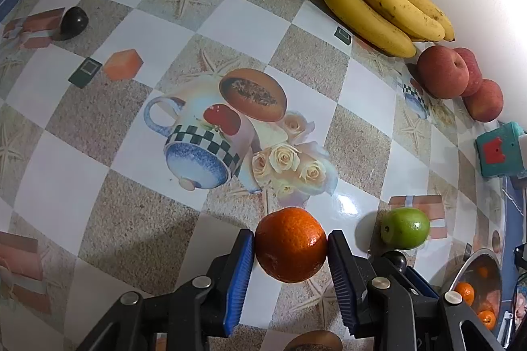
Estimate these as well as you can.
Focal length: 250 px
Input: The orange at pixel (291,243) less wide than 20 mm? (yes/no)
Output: no
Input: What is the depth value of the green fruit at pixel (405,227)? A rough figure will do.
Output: 171 mm
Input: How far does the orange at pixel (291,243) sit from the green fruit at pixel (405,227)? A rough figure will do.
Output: 109 mm
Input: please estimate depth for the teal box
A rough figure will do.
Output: 284 mm
